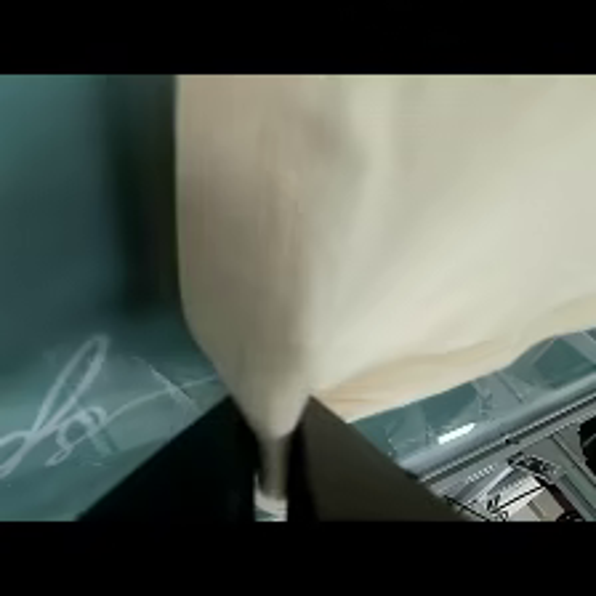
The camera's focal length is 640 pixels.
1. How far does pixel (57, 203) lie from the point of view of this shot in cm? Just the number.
9.7
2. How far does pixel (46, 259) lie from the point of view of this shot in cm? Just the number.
10.5
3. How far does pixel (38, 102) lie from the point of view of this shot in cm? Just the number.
8.3
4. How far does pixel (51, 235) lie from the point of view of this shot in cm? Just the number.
10.2
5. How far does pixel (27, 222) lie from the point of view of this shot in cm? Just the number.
9.7
